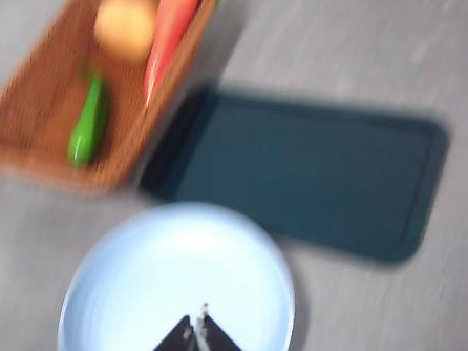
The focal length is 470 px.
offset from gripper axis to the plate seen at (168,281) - 0.025m left and 0.122m down.
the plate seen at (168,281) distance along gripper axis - 0.272m.
